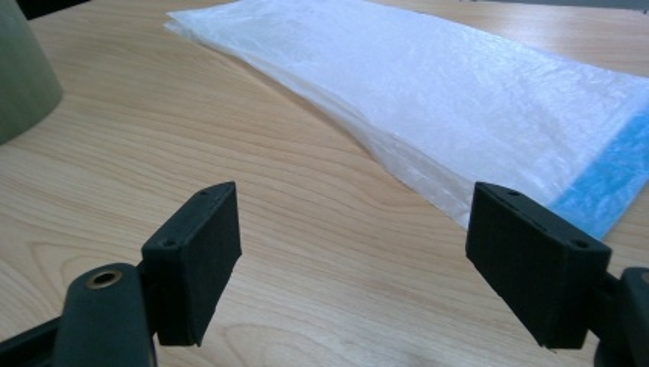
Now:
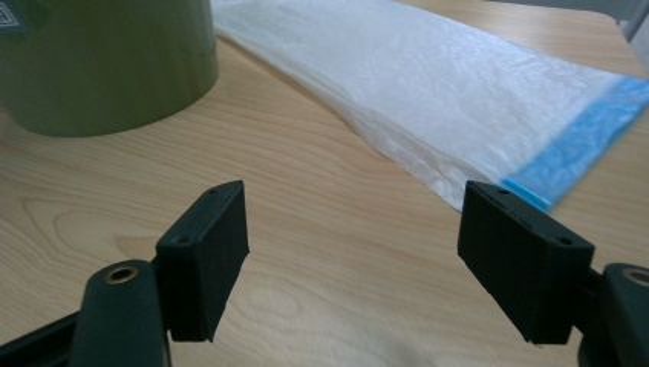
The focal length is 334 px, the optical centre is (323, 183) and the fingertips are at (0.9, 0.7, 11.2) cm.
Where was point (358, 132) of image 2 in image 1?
[377, 159]
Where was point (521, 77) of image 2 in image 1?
[551, 88]
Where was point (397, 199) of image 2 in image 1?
[422, 237]
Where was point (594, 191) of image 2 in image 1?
[645, 222]
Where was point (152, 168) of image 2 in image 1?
[162, 206]
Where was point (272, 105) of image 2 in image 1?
[285, 131]
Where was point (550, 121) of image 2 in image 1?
[588, 139]
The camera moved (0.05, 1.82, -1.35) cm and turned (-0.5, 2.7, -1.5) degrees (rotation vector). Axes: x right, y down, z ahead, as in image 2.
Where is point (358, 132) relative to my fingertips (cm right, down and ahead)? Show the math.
Same point in image 1: (377, 159)
Lens distortion: small
With the camera's turn undone = (377, 159) rotated by (0.5, -2.7, 1.5) degrees = (362, 157)
Disparity in y = 157 - 132 = 25 px
Pixels from centre = 157 - 183 = -26 px
Depth = (focal length * move down - pixels from centre * move ahead) / disparity = (334 * 1.82 - (-26) * (-1.35)) / 25 = (607.88 - 35.1) / 25 = 572.78 / 25 = 22.9 cm
Right of the camera = (x - centre x) * depth / focal length = (358 - 323) * 22.9 / 334 = 2.4 cm
Down from the camera = (y - centre y) * depth / focal length = (132 - 183) * 22.9 / 334 = -3.5 cm
From the fingertips = (right, down, depth) - fingertips = (2.4, -3.5, 22.9) - (0.9, 0.7, 11.2) = (1.5, -4.2, 11.7) cm
Between the fingers? no
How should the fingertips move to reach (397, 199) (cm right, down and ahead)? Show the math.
Same point in image 1: (422, 237)
Lens distortion: small
With the camera's turn undone = (422, 237) rotated by (0.5, -2.7, 1.5) degrees = (404, 236)
Disparity in y = 236 - 199 = 37 px
Pixels from centre = 236 - 183 = 53 px
Depth = (focal length * move down - pixels from centre * move ahead) / disparity = (334 * 1.82 - 53 * (-1.35)) / 37 = (607.88 - (-71.55)) / 37 = 679.43 / 37 = 18.4 cm
Right of the camera = (x - centre x) * depth / focal length = (397 - 323) * 18.4 / 334 = 4.1 cm
Down from the camera = (y - centre y) * depth / focal length = (199 - 183) * 18.4 / 334 = 0.9 cm
From the fingertips = (right, down, depth) - fingertips = (4.1, 0.9, 18.4) - (0.9, 0.7, 11.2) = (3.2, 0.2, 7.2) cm
Between the fingers? no
